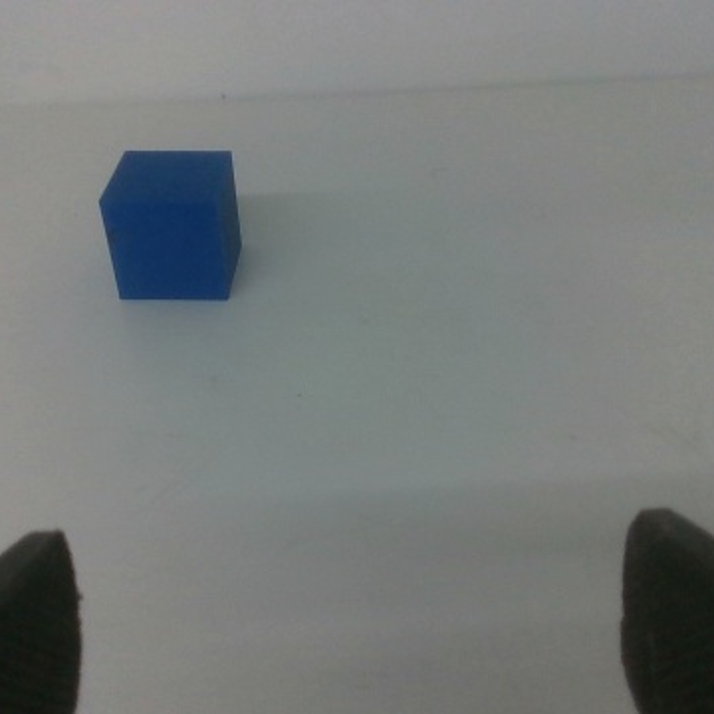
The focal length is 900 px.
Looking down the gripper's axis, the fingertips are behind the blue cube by 26.5 cm.
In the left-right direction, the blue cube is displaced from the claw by 6.8 cm left.
